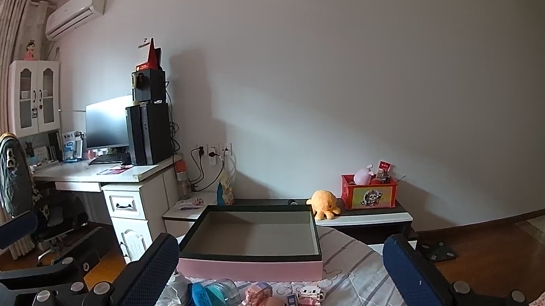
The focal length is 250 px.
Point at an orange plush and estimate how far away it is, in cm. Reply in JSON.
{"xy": [324, 202], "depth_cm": 130.9}
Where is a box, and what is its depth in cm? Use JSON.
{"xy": [373, 195], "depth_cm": 136.7}
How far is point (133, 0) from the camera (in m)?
1.354
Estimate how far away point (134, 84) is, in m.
1.214
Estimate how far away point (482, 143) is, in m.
1.425
